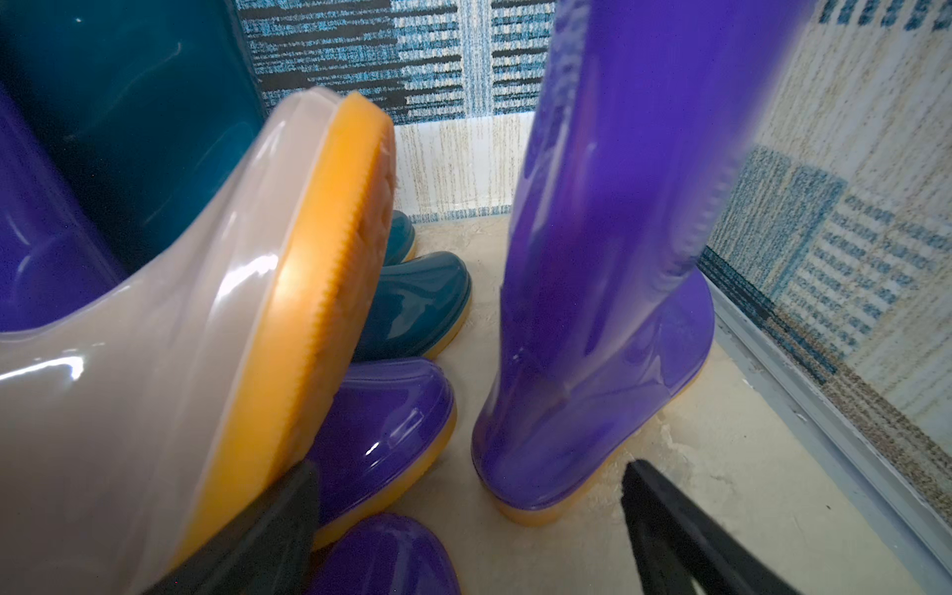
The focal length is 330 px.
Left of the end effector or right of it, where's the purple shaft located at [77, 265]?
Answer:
For the purple shaft located at [77, 265], it's left.
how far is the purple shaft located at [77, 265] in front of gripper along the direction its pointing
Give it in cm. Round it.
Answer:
6 cm in the pointing direction.
